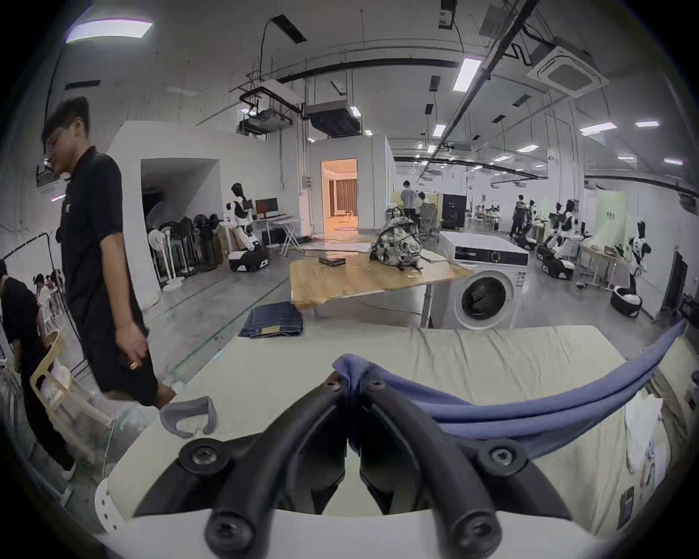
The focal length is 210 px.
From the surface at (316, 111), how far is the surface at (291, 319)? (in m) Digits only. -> 5.13
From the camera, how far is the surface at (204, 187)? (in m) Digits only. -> 3.80
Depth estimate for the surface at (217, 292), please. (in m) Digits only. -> 2.64
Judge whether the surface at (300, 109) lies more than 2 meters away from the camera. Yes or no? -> Yes.
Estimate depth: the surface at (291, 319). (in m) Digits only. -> 0.89
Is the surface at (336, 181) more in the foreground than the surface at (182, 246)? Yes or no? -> No.
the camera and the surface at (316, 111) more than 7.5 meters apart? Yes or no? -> No.
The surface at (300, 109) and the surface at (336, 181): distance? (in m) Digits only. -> 2.66
